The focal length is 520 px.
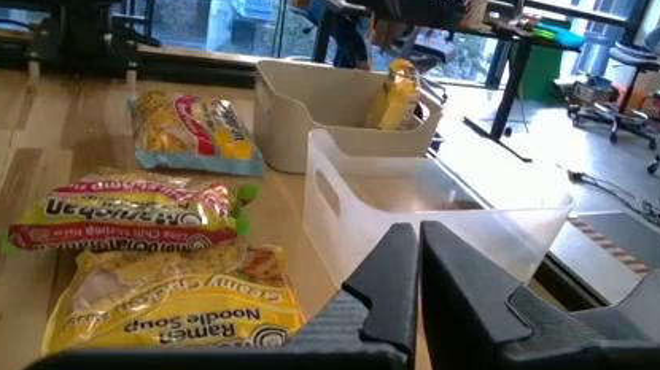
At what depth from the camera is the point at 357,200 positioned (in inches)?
13.34

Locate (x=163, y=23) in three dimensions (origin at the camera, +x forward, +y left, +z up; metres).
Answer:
(3.340, 1.063, 1.042)

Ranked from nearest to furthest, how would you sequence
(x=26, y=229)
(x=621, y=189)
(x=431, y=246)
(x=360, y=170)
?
(x=431, y=246), (x=26, y=229), (x=360, y=170), (x=621, y=189)

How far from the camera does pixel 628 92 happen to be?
4.376 m

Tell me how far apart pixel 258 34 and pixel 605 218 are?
2408 mm

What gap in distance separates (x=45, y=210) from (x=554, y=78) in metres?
4.946

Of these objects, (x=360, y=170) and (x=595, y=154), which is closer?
(x=360, y=170)

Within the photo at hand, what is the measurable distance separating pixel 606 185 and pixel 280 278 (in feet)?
10.878

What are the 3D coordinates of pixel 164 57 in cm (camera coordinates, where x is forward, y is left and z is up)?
(73.4, 23.0, 17.9)

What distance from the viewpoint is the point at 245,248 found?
1.157 feet

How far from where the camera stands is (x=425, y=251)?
0.090m

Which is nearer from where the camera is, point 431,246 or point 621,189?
point 431,246

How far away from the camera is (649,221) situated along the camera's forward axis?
278.3 centimetres

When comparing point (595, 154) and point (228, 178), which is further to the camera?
point (595, 154)

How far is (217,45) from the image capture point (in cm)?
343.0

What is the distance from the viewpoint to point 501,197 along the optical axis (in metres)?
0.525

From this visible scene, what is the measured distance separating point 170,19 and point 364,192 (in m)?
3.228

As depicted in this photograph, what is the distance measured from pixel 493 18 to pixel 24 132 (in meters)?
2.957

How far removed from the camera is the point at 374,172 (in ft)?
1.590

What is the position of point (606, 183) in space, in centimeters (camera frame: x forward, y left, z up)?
(317.3, -177.5, 0.8)

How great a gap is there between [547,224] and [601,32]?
15.664 feet

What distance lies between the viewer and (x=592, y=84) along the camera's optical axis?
4.500 meters

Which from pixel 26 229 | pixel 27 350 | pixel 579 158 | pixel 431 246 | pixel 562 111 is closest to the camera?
pixel 431 246
